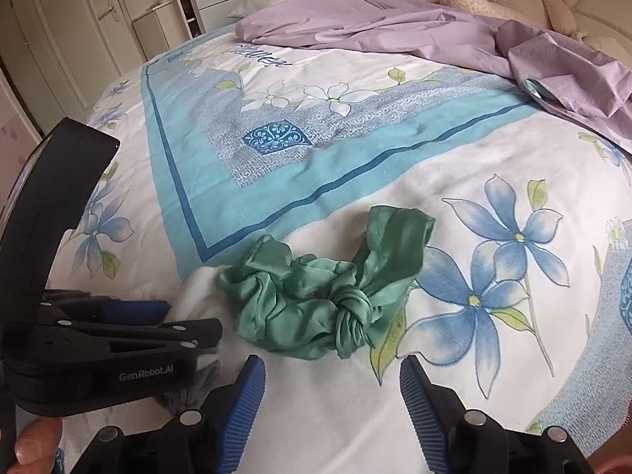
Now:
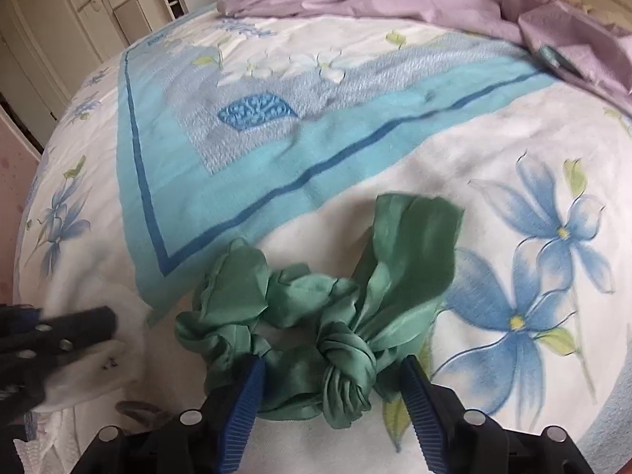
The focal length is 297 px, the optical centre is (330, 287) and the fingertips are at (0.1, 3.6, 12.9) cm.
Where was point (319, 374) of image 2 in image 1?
[333, 319]
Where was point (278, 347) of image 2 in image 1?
[299, 304]
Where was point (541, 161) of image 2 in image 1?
[507, 182]
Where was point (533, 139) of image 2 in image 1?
[504, 163]
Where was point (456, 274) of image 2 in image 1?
[425, 263]
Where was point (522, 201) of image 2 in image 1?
[485, 213]
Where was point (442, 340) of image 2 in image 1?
[413, 306]
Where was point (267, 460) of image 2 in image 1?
[280, 393]
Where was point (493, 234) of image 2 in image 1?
[457, 237]
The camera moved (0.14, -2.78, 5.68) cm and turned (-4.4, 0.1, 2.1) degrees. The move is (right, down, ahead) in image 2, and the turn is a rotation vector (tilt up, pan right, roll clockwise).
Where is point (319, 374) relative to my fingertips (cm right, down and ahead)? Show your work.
Match in image 1: (333, 319)
Lens distortion: small
Corrected for the turn = (333, 319) rotated by (4.4, -0.1, -2.1) degrees = (333, 296)
Parallax in y = 296 - 374 = -78 px
Pixels from centre = 296 - 287 = 9 px
Depth = (focal length * move down - pixels from centre * move ahead) / parallax = (297 * (-2.78) - 9 * 5.68) / (-78) = (-825.66 - 51.12) / (-78) = -876.78 / (-78) = 11.2 cm
Right of the camera = (x - centre x) * depth / focal length = (319 - 330) * 11.2 / 297 = -0.4 cm
Down from the camera = (y - centre y) * depth / focal length = (374 - 287) * 11.2 / 297 = 3.3 cm
From the fingertips = (right, down, depth) - fingertips = (-0.4, 3.3, 11.2) - (0.1, 3.6, 12.9) = (-0.5, -0.3, -1.7) cm
Is that point where the fingertips would close? yes
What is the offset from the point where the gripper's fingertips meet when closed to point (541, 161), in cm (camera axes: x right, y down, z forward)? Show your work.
Match in image 1: (507, 182)
Lens distortion: too large to triangulate
Estimated depth ≈ 17.8 cm
Right of the camera ≈ 17.0 cm
Down from the camera ≈ -10.1 cm
From the fingertips = (right, down, depth) - fingertips = (17.0, -10.1, 17.8) - (0.1, 3.6, 12.9) = (16.9, -13.7, 4.9) cm
Is that point where the fingertips would close? no
